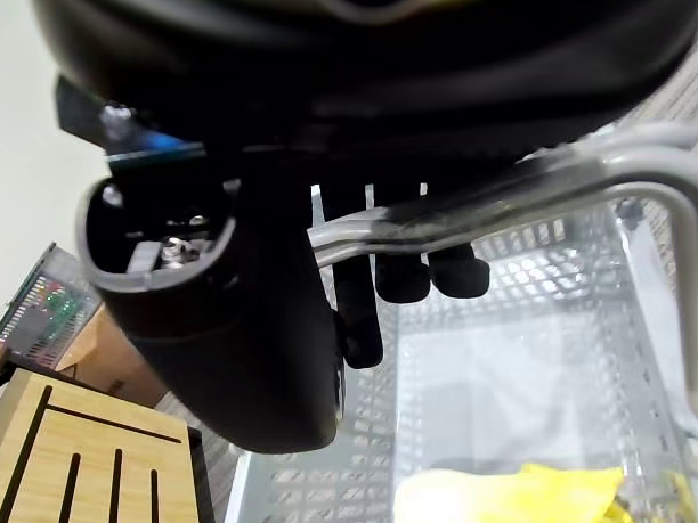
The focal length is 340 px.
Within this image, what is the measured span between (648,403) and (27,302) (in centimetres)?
168.4

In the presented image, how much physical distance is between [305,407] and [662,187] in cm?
9.0

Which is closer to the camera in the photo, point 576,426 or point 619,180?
point 619,180

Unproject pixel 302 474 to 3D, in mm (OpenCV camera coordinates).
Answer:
(-32, 149, 239)

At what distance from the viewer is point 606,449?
246 mm

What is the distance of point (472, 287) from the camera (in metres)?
0.117

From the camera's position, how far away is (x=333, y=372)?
8.9cm

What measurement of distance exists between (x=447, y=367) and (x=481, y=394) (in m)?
0.042

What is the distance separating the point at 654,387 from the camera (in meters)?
0.170

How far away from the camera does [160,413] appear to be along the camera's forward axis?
3.463ft

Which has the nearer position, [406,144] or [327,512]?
[406,144]

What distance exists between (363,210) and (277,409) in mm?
54

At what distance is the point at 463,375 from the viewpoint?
34.5 cm

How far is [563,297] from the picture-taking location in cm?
31.3

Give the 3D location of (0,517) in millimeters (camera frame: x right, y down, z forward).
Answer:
(-582, 428, 550)

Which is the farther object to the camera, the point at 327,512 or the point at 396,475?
the point at 396,475

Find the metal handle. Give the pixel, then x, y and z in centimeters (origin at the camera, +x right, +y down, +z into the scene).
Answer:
(622,178), at (5.6, -1.7, 7.0)

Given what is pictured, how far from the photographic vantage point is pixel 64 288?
129.8 centimetres
